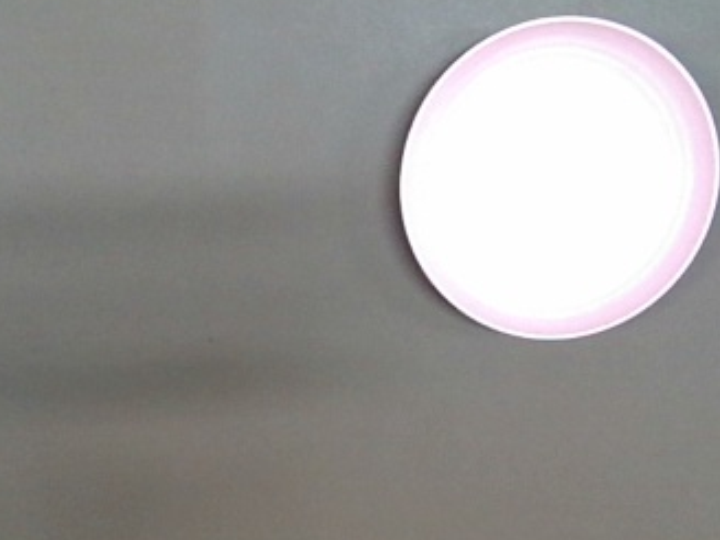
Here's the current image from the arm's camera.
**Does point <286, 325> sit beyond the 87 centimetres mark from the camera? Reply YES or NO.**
NO

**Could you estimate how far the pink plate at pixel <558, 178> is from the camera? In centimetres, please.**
Approximately 54.2 centimetres

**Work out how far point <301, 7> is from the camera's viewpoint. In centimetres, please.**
Approximately 53.4 centimetres

